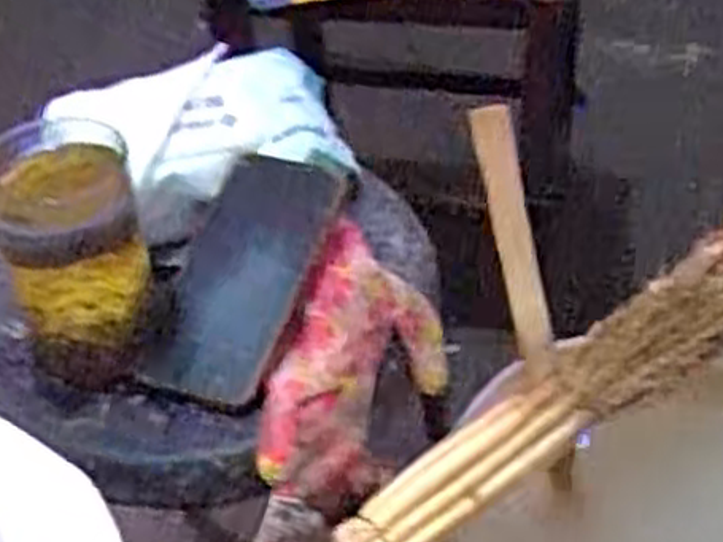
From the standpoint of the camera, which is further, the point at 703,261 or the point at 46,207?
the point at 703,261

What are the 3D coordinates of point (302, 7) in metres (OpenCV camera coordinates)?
(-0.054, -0.242, 1.017)

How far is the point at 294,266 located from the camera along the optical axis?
0.660 meters

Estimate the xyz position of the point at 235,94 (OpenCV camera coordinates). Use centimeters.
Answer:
(-8.2, -11.5, 71.8)

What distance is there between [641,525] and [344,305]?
237 millimetres

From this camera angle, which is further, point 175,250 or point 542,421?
point 175,250

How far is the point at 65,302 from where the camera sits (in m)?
0.614

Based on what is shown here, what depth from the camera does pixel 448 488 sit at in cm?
60.4

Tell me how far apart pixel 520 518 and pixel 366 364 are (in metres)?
0.166

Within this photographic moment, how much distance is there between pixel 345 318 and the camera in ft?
2.079

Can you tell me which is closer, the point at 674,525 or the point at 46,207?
the point at 46,207

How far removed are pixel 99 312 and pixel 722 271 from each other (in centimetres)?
38.9

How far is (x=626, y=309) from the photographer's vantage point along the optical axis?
686 millimetres

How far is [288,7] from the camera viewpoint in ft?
3.367

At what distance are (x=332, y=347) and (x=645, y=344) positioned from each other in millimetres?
188

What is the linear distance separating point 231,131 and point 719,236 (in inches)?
12.69

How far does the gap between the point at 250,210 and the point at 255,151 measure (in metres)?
0.044

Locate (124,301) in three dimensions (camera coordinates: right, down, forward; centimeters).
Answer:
(-13.4, 1.7, 61.9)

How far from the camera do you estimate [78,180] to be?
1.993ft

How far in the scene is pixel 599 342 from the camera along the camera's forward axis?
0.675 metres

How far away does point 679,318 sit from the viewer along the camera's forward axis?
25.94 inches
